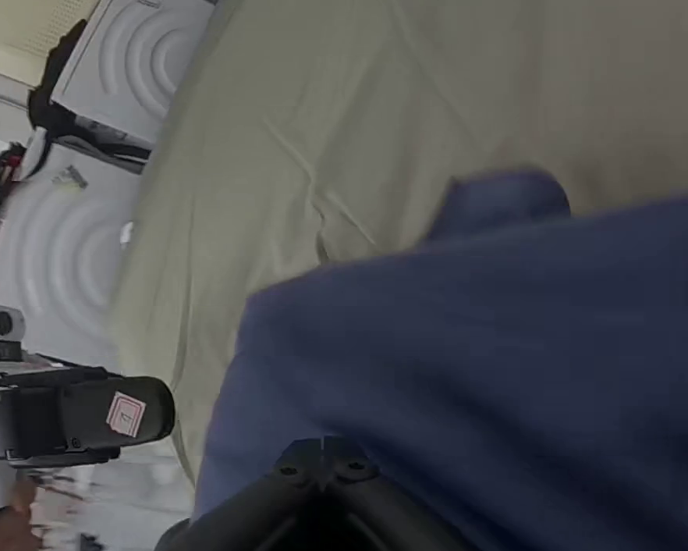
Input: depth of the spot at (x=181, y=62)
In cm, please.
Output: 120.4 cm
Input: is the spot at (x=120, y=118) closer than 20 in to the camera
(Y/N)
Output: N
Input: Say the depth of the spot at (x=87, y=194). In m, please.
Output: 1.056 m
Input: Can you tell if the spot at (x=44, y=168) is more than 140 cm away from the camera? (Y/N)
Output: N
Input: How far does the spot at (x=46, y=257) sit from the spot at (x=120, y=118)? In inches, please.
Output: 17.5 in
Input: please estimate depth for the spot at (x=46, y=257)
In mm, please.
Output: 993 mm
